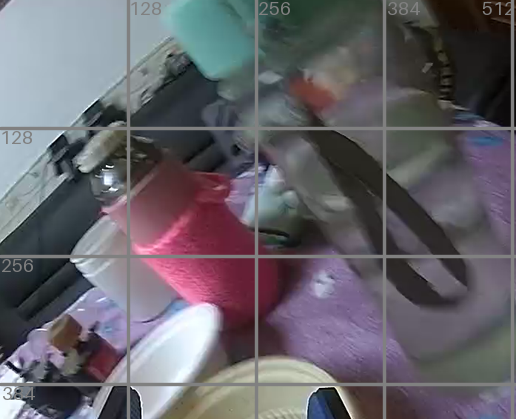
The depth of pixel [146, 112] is 1.50 metres.
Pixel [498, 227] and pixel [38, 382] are 0.45 metres apart.
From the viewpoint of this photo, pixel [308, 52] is 0.12 metres away.
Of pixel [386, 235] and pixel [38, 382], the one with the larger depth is pixel [38, 382].
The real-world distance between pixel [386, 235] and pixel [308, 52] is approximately 0.07 metres.
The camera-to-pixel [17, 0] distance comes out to 1.39 metres.
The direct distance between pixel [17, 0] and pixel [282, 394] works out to 1.71 metres.
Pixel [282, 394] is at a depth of 0.23 metres.
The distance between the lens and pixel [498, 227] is 0.26 metres.
